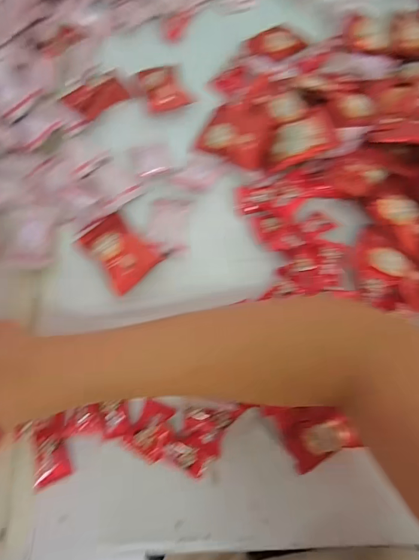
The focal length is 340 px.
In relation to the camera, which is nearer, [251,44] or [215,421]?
[215,421]

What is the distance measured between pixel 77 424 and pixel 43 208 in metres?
0.204

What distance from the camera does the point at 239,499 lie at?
270 millimetres

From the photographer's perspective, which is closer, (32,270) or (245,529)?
(245,529)

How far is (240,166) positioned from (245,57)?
0.150 m

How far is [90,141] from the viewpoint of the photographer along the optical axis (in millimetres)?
357

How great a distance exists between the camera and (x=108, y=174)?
1.133 ft

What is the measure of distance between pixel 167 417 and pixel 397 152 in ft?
1.060

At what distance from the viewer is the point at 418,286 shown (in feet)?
0.979

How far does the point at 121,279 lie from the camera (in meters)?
0.305

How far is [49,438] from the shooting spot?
0.270m

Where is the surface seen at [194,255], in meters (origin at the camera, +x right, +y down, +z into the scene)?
(-0.015, -0.023, 0.327)

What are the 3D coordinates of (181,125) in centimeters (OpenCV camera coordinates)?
(-3.1, -17.2, 37.7)

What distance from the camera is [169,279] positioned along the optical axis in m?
0.319

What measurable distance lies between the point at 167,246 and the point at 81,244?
8.4cm

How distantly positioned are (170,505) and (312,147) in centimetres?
32.8

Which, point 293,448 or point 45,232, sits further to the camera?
point 45,232

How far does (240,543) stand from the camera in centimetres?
26.4

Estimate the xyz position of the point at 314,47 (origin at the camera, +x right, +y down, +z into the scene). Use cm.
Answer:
(12.3, -27.1, 39.4)

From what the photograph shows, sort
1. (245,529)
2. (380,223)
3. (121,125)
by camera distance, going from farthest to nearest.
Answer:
(121,125), (380,223), (245,529)

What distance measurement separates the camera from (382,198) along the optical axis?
0.316 metres

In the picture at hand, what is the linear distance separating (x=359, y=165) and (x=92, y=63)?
1.063 feet

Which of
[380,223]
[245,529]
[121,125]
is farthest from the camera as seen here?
[121,125]
